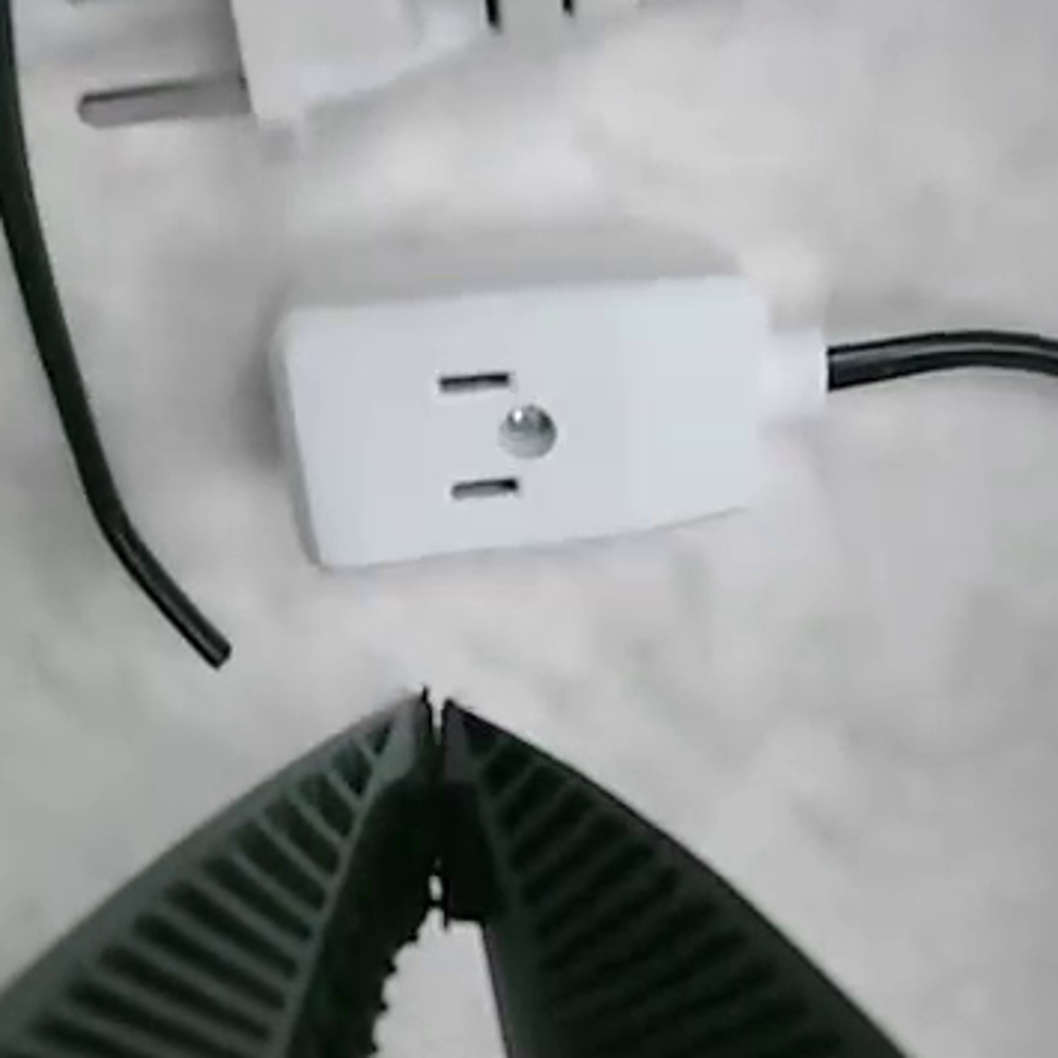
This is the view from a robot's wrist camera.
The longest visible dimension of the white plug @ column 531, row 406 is 57 millimetres.
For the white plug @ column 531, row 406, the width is 33 millimetres.
